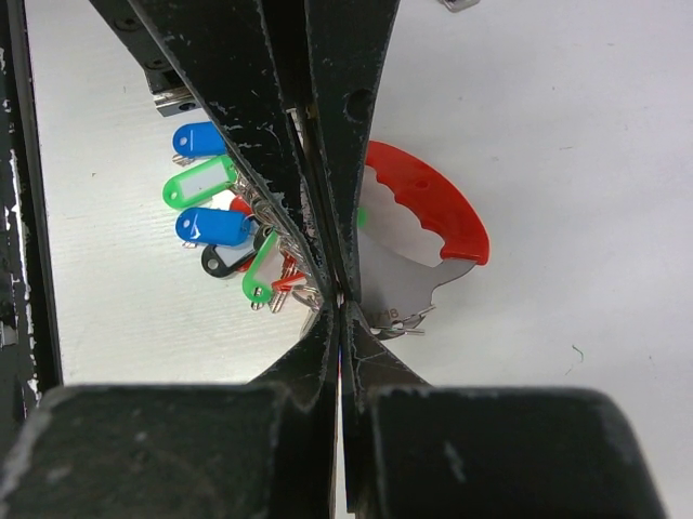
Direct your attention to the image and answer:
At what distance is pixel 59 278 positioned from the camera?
0.26m

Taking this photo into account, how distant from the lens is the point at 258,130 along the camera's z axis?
0.332ft

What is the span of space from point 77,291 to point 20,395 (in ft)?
0.23

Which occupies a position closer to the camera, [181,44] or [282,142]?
[181,44]

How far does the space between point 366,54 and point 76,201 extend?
0.796 feet

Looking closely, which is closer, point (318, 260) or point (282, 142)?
point (282, 142)

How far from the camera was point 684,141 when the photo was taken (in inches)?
9.93

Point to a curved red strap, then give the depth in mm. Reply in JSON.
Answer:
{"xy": [434, 200], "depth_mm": 195}

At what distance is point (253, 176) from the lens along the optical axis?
0.11 m

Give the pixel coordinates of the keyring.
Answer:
[403,273]

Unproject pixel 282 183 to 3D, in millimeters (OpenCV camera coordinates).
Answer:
(-17, -21, 114)

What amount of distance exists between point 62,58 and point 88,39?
0.02m

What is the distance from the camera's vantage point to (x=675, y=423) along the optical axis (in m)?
0.24

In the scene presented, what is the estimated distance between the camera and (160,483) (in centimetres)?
3.0

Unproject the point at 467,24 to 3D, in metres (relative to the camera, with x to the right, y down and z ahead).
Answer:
(0.076, -0.149, 0.263)

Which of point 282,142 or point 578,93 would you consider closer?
point 282,142

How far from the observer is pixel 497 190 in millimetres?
253

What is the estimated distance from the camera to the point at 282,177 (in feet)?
0.37

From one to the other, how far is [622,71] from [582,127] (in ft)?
0.14
